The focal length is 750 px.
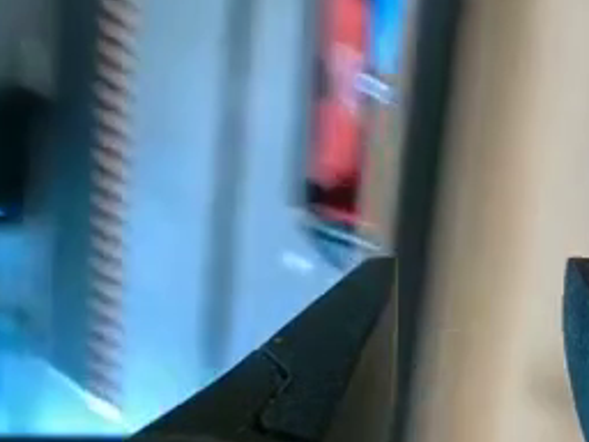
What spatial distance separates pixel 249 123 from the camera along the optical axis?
1913 mm

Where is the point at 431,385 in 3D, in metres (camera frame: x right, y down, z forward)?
(0.064, 0.075, 0.342)

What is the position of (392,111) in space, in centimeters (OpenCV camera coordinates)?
(4.4, -4.8, 32.3)

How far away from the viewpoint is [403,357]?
0.336 metres

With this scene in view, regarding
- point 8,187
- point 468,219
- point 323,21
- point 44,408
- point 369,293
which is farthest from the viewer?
point 44,408

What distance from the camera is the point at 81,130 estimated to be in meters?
2.618

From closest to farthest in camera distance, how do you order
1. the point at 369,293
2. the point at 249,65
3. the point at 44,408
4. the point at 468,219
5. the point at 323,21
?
the point at 369,293 → the point at 468,219 → the point at 323,21 → the point at 249,65 → the point at 44,408

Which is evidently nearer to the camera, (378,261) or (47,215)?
(378,261)

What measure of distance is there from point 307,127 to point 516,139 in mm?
735

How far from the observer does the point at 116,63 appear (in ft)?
7.902

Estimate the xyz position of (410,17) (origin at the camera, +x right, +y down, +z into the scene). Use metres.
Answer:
(0.050, -0.087, 0.311)

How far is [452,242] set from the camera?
0.324 m

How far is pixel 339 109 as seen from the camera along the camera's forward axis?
1018 mm

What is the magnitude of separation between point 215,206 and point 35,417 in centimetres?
149.9

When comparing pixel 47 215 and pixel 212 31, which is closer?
pixel 212 31

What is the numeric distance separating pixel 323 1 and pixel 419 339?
2.413ft

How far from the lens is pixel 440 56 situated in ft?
1.006

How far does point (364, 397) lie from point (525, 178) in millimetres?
235

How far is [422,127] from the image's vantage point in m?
0.315

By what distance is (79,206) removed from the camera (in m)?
2.680

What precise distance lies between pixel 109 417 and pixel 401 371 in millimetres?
2459

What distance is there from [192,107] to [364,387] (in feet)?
6.808

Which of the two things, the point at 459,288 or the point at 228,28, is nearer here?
the point at 459,288
